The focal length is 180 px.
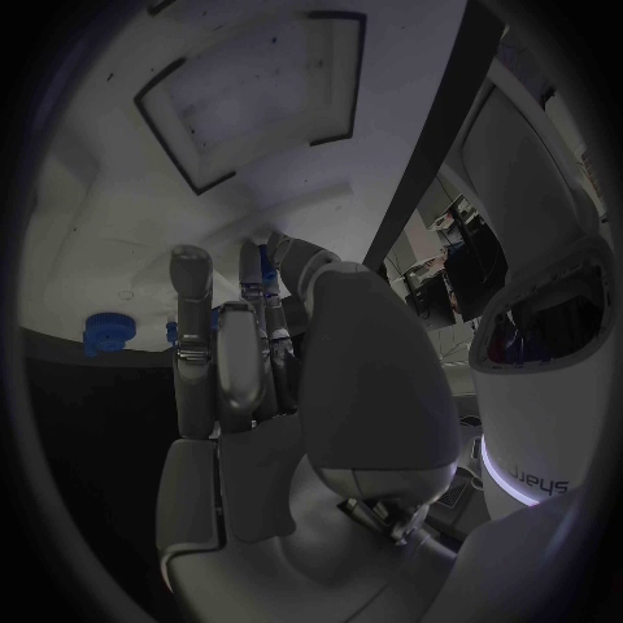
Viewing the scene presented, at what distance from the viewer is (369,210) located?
0.467 ft

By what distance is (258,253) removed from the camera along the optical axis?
0.123 metres

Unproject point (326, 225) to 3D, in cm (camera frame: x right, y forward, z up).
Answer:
(1.5, 13.1, 5.4)

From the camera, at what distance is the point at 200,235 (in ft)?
0.322

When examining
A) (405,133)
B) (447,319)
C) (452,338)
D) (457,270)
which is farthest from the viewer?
(452,338)

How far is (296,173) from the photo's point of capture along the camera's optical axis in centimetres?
8.8

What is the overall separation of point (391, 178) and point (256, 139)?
11.0cm

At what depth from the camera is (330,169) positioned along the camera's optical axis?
0.092 metres

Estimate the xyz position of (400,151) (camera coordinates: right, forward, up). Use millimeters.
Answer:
(63, 90, 87)

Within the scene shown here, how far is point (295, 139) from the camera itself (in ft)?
0.180

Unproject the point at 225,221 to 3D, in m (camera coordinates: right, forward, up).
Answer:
(-0.052, 0.098, 0.046)

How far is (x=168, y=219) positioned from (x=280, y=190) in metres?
0.068

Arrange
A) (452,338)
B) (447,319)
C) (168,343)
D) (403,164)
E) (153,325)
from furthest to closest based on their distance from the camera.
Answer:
1. (452,338)
2. (447,319)
3. (168,343)
4. (153,325)
5. (403,164)

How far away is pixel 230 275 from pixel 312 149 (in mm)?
107

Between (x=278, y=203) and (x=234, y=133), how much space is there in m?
0.058

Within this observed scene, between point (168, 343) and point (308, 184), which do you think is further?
point (168, 343)

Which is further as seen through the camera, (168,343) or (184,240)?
(168,343)

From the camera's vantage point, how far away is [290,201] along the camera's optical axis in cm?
10.3

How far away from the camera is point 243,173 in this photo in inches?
3.00

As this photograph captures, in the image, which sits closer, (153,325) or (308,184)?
(308,184)

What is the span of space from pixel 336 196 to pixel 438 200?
1.027 meters

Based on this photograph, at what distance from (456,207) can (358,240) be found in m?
0.999

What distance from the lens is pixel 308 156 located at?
80mm
